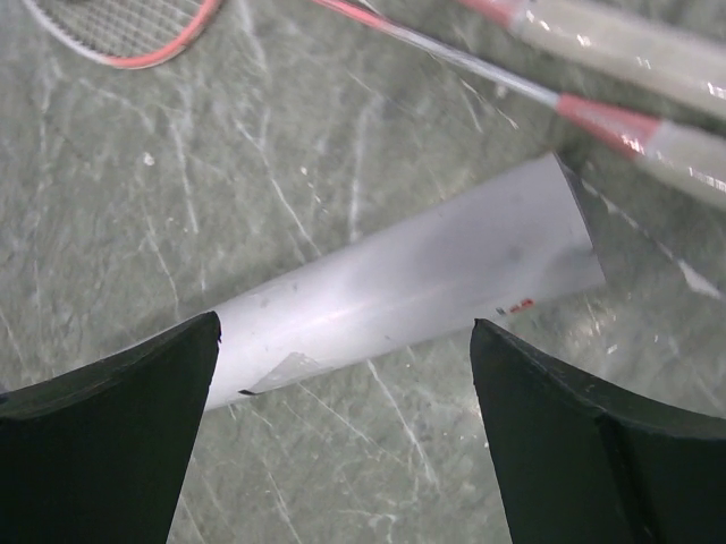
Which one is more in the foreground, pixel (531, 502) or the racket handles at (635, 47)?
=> pixel (531, 502)
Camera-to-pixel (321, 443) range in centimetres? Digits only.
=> 32.5
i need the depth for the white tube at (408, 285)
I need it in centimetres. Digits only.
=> 21.0
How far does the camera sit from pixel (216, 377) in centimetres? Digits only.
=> 26.6
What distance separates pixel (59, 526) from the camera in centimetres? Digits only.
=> 7.5
